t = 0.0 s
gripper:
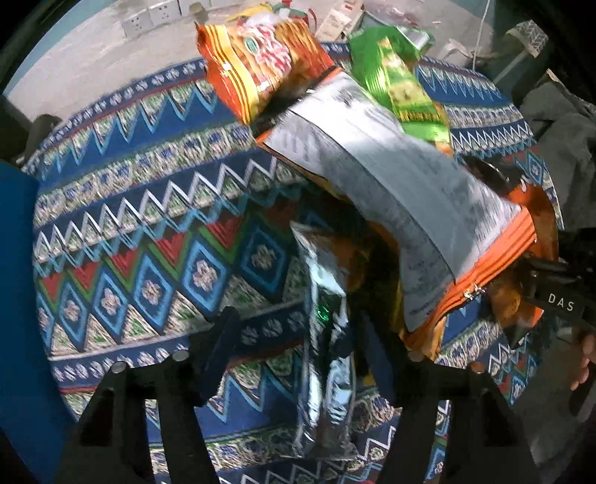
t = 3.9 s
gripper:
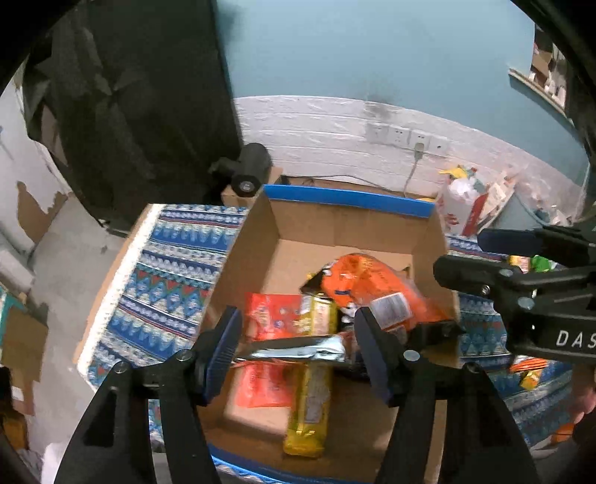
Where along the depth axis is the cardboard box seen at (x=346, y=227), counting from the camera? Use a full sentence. The distance between the camera and the cardboard box seen at (x=346, y=227) comes out to 31.3 cm.
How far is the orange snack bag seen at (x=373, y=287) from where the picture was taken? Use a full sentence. The orange snack bag seen at (x=373, y=287) is at a depth of 16.9 cm.
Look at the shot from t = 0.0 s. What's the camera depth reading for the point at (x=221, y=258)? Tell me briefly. The point at (x=221, y=258) sits 12.5 cm from the camera.
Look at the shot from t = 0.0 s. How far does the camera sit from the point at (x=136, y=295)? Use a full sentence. The camera is separated from the point at (x=136, y=295) by 11.4 cm.
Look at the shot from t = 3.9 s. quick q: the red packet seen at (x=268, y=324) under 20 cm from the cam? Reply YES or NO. NO
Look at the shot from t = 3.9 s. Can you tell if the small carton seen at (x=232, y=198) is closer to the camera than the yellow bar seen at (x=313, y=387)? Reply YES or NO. NO
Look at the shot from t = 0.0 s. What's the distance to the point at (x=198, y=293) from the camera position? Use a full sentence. In camera coordinates, the point at (x=198, y=293) has a depth of 12.0 cm.
